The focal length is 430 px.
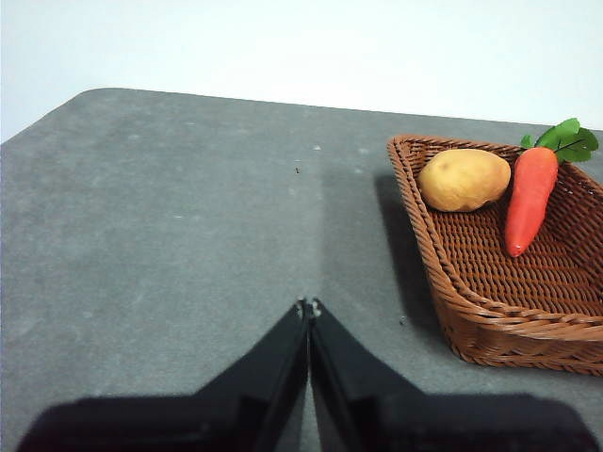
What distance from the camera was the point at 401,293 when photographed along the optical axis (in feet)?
1.099

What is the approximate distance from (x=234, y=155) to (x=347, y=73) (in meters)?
0.296

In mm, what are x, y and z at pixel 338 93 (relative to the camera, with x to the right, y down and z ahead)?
(51, -226, 727)

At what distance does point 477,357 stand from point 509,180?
0.766 ft

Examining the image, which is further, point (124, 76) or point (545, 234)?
point (124, 76)

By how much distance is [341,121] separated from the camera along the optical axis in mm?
682

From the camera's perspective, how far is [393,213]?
441mm

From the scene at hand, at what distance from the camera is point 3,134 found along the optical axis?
0.732 metres

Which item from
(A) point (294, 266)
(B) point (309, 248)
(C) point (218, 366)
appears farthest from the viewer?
(B) point (309, 248)

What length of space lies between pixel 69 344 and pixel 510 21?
740mm

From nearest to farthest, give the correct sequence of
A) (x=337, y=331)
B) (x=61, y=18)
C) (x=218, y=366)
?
1. (x=337, y=331)
2. (x=218, y=366)
3. (x=61, y=18)

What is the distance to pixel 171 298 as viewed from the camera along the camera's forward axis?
0.302 metres

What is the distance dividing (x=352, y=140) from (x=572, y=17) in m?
0.420

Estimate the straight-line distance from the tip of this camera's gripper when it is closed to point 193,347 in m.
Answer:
0.162

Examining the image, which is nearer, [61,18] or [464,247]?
[464,247]

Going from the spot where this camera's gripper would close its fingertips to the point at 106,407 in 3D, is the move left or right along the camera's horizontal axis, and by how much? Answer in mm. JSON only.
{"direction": "left", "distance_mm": 26}

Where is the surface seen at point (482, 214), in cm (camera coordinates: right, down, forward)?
(17.9, -1.3, 44.0)

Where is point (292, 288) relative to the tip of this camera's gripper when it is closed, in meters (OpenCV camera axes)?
(-0.012, 0.021, 0.194)

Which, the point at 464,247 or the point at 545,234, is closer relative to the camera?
the point at 464,247

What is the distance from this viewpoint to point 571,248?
15.42 inches

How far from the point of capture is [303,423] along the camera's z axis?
0.235m

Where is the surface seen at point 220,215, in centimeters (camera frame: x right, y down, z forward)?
(-8.4, -1.1, 40.4)

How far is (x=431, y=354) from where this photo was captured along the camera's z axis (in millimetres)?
285

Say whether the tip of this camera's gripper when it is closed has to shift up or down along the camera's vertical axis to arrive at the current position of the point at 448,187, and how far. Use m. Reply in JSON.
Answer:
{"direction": "up", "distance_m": 0.064}

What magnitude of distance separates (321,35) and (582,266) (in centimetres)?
50.3

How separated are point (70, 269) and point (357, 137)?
0.427 m

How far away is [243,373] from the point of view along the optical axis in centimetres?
8.6
